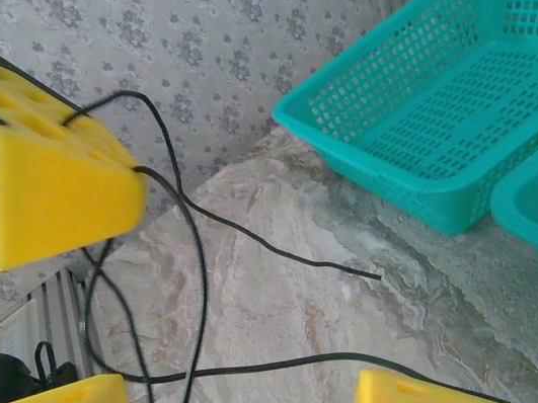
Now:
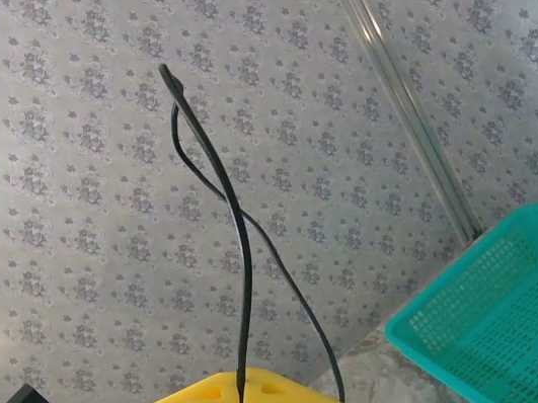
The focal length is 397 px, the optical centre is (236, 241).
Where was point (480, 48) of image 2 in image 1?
out of view
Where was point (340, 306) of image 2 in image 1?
[229, 104]
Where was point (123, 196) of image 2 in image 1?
out of view
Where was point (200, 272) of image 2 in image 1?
[11, 15]
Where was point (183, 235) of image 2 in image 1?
out of view
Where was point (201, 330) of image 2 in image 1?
hidden
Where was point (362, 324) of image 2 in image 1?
[256, 133]
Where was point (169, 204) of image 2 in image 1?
out of view
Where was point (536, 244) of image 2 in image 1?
[483, 12]
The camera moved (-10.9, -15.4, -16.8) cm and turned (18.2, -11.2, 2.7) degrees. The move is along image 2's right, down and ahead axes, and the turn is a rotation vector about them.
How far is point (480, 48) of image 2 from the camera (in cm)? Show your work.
In image 1: out of view, so can't triangulate
Depth: about 59.5 cm
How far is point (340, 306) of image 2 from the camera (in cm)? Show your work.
In image 1: (229, 104)
Lens distortion: small
Without the rotation = (229, 104) rotated by (-18.2, 11.2, -2.7) degrees = (303, 233)
Shift in y = 233 - 306 = -73 px
Pixels from centre = 233 - 241 = -8 px
Depth = (focal length * move down - pixels from centre * move ahead) / shift = (397 * (-15.4) - (-8) * (-16.8)) / (-73) = (-6113.8 - 134.4) / (-73) = -6248.2 / (-73) = 85.6 cm
